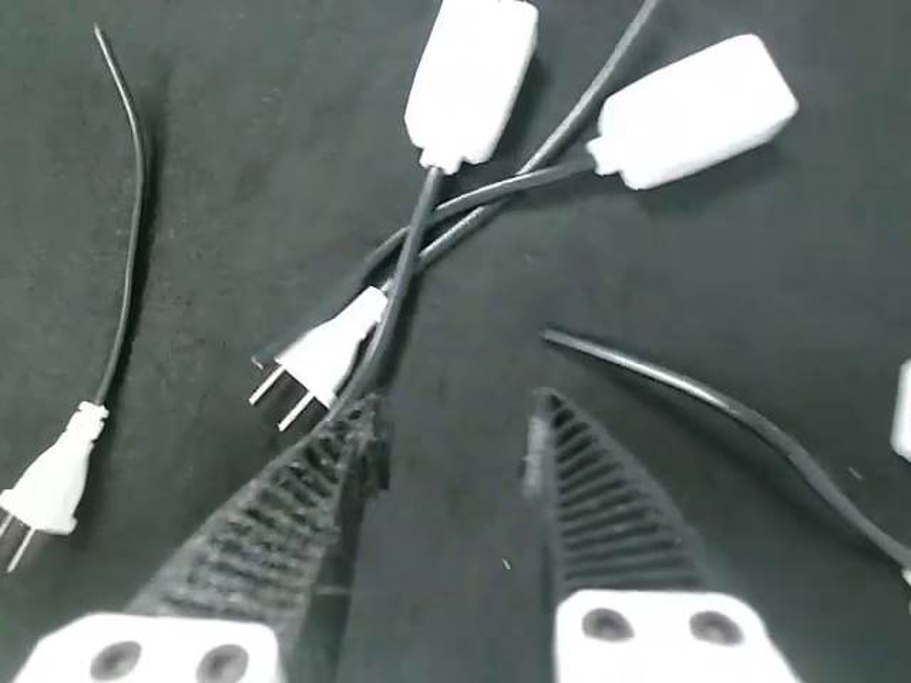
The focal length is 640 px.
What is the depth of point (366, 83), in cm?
22.3
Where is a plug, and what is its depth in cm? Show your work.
Pixel: (320, 356)
Edges: (298, 339), (349, 372)
Apparent size = √((349 - 298)² + (372 - 339)²) = 61 px
Actual size ≈ 2.0 cm
Distance from the camera = focal length × actual size / apparent size = 640 × 2.0 / 61 = 21.0 cm
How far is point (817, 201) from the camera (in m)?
0.203
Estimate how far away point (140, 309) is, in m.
0.218
